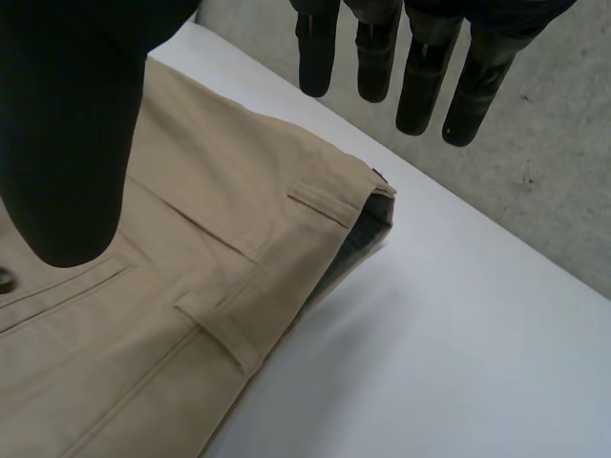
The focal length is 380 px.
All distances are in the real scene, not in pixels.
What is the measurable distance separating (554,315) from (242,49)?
748 millimetres

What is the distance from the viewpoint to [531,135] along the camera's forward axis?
526 millimetres

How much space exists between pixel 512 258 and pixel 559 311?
0.285 ft

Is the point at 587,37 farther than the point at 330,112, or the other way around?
the point at 330,112

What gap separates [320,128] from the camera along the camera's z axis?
621 millimetres

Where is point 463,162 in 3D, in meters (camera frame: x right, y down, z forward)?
(0.254, -0.100, 0.589)

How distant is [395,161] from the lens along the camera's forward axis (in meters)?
0.617

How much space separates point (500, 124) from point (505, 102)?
0.101ft

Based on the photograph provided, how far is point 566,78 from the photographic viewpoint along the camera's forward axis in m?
0.487

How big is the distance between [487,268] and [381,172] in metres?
0.204

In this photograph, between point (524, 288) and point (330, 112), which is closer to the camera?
point (524, 288)

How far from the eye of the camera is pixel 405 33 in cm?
59.7

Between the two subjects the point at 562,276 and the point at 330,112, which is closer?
the point at 562,276

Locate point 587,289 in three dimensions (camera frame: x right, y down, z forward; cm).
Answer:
(39.1, 8.7, 51.0)

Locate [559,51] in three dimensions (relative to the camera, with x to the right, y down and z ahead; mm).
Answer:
(336, -228, 485)

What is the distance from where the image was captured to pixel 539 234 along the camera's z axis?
1.792 feet

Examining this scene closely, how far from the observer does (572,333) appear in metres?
0.401

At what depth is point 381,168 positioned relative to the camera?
574 millimetres

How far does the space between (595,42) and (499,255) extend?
28.8 centimetres

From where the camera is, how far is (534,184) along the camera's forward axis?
0.537 meters

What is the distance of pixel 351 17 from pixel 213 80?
267 millimetres
